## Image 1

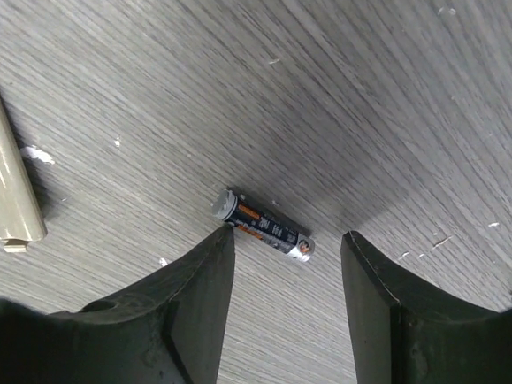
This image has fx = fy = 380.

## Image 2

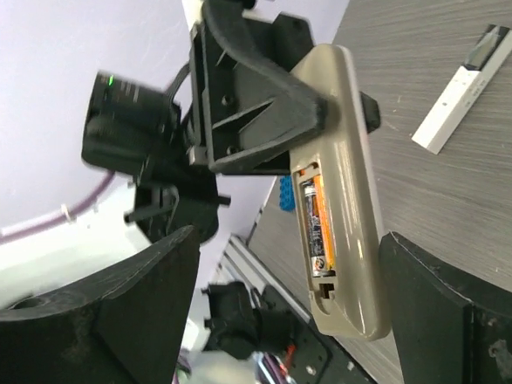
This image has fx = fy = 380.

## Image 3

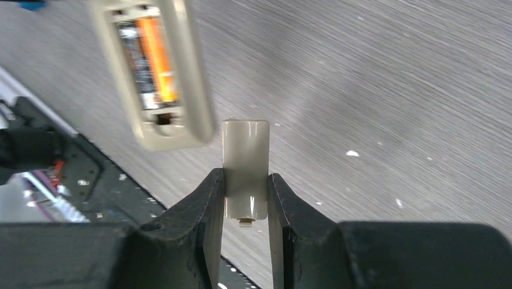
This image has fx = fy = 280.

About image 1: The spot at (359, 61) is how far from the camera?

10.6 centimetres

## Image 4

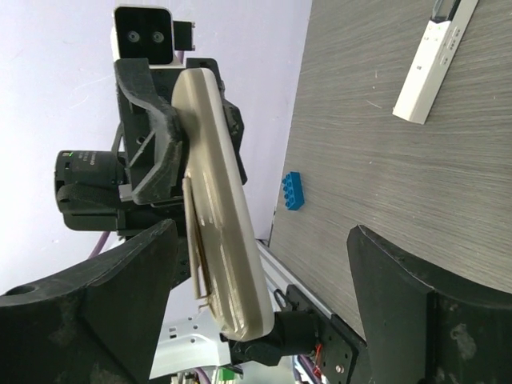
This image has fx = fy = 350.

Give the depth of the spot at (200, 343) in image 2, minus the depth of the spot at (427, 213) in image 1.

33.5 centimetres

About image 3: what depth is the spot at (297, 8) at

28.4 centimetres

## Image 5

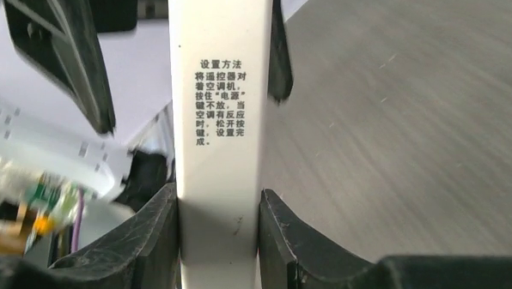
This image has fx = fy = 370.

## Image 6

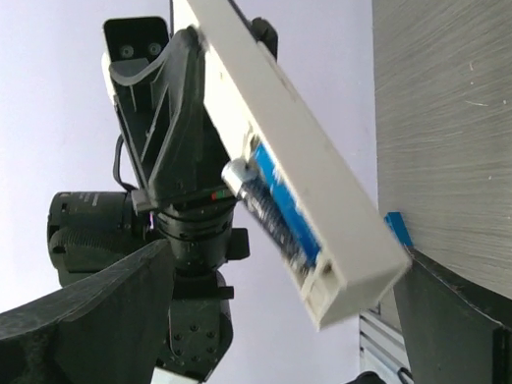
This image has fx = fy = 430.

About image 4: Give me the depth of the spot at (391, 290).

9.8 centimetres

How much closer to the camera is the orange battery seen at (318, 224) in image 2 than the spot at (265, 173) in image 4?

61.6 centimetres

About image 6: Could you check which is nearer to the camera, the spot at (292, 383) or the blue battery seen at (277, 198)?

the blue battery seen at (277, 198)

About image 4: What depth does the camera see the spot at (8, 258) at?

65.6 centimetres

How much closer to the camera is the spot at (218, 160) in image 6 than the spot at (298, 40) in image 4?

48.2 centimetres

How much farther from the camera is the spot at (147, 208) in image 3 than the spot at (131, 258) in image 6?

24.1 centimetres

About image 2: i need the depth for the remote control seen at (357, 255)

14.7 centimetres

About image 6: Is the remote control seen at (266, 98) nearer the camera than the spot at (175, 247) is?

yep

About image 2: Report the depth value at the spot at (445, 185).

40.9 centimetres

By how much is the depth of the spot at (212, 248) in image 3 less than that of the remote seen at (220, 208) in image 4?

5.9 centimetres

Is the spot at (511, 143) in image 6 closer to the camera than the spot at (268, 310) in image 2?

yep

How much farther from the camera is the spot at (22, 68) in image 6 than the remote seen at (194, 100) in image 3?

52.5 centimetres

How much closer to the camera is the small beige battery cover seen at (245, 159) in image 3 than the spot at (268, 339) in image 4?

31.0 centimetres

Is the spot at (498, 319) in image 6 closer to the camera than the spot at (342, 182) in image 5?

yep

